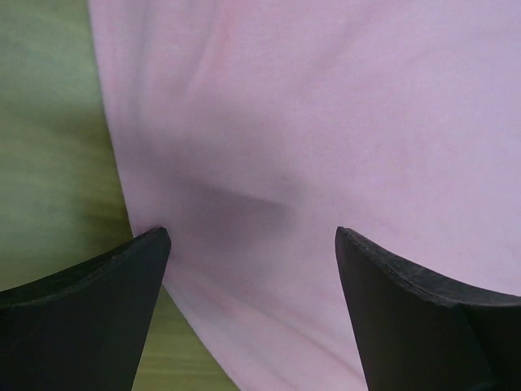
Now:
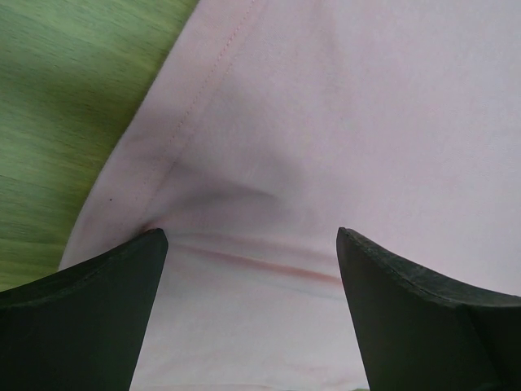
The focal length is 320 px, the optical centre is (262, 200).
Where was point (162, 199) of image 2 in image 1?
hidden
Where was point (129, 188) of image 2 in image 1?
hidden
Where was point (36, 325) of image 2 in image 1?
on the gripper
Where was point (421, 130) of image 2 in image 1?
hidden
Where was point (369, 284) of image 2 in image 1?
on the gripper
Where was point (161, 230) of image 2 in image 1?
on the gripper
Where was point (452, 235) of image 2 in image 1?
hidden
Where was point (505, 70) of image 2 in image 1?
[433, 161]
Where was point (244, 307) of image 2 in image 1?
out of view
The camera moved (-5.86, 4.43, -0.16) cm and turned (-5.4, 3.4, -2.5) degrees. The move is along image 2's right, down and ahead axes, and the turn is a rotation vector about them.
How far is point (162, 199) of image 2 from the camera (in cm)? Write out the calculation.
Match in image 1: hidden, so can't triangulate
Depth ≈ 14.7 cm
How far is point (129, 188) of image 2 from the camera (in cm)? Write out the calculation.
Match in image 1: hidden, so can't triangulate
Depth ≈ 13.9 cm
